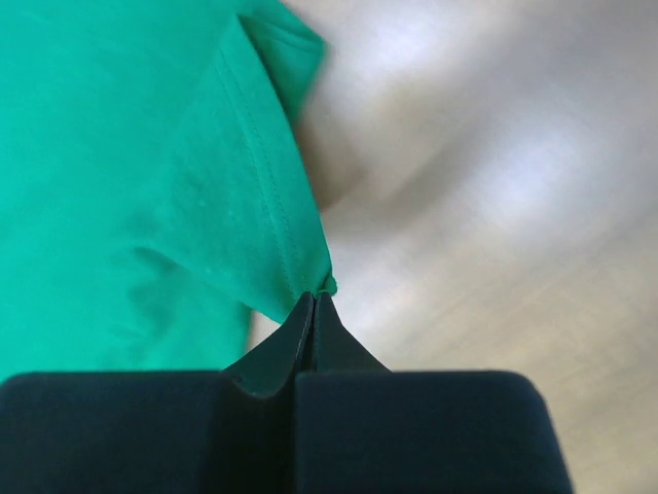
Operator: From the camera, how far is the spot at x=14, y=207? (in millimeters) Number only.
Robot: 241
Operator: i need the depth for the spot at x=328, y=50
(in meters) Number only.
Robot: 0.183
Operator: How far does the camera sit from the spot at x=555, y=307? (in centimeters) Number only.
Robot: 20.9
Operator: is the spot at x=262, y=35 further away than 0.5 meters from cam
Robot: no
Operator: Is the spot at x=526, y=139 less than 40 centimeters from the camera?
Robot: yes
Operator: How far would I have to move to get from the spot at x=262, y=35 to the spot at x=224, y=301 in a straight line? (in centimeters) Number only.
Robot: 14.5
